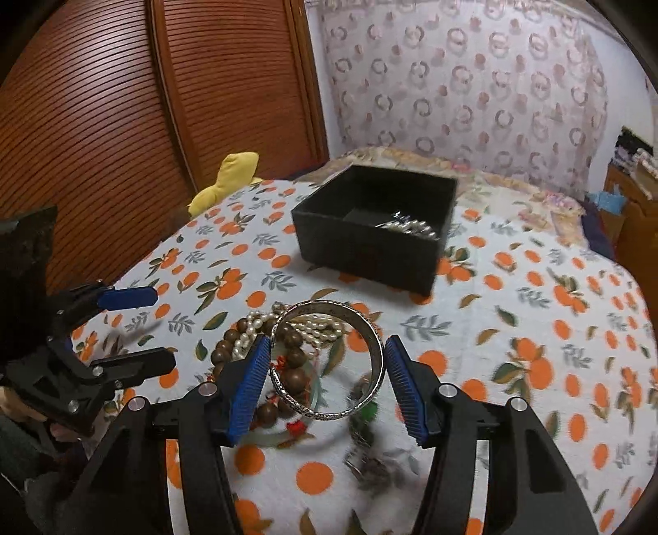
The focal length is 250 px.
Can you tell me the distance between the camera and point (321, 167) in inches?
48.66

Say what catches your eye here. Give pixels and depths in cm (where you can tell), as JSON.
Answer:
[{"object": "silver bangle", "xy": [329, 358]}, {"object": "black box", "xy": [370, 231], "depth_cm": 18.3}, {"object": "wooden slatted wardrobe", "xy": [165, 103], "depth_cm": 55.6}]

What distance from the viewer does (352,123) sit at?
1.942 m

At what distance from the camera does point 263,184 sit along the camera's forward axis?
1.474ft

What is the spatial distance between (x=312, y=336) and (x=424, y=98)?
2.060 metres

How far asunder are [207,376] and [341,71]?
2.340 metres

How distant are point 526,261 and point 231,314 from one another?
29.8cm

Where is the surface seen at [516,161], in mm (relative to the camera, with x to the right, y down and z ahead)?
(1436, -884, 1376)

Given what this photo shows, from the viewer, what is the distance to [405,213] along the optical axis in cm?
28.1

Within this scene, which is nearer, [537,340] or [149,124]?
[537,340]

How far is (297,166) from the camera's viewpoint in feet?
3.934

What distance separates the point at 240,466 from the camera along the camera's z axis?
0.117 m

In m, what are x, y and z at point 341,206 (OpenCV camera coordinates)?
(0.016, -0.083, 0.287)

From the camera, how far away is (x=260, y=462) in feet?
0.390

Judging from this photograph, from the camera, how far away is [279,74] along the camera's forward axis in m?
0.874

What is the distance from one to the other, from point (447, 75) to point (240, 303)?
2.059 metres

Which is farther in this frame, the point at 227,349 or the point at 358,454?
the point at 227,349

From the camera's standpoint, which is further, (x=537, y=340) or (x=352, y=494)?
(x=537, y=340)
